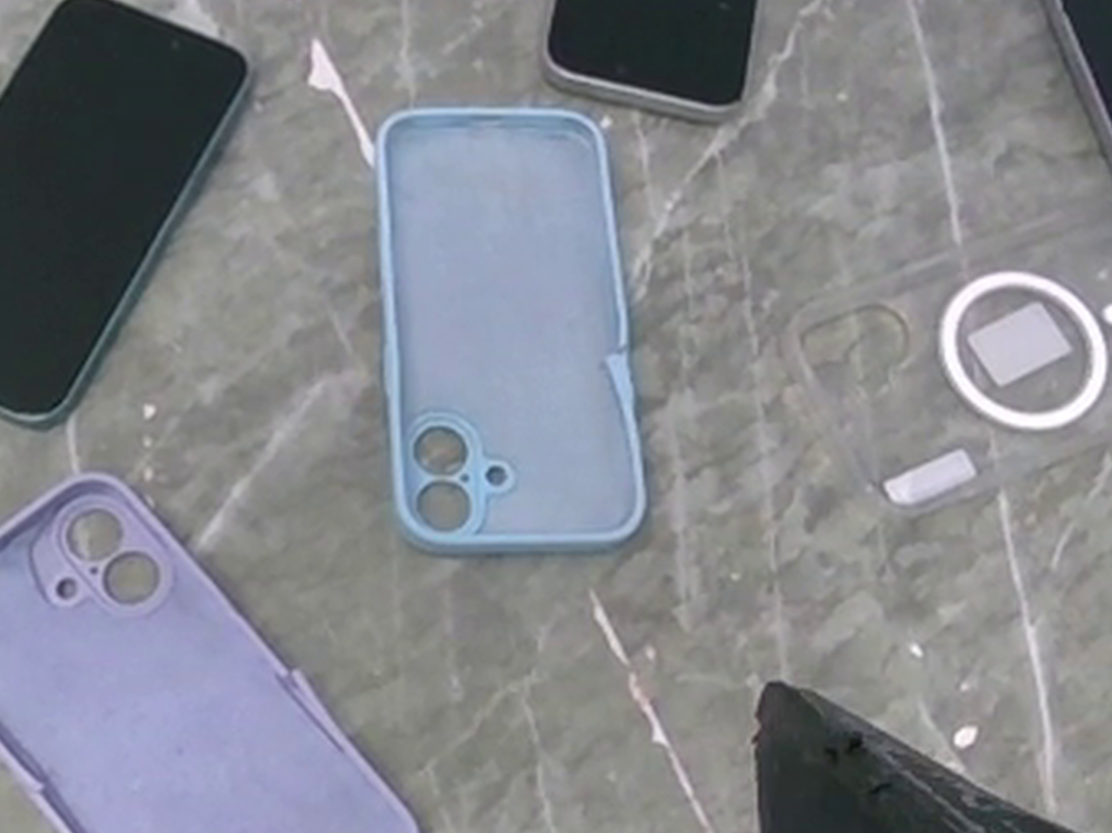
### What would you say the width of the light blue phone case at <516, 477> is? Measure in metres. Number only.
0.077

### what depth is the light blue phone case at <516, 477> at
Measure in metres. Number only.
0.434

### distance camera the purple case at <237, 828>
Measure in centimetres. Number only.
39.2

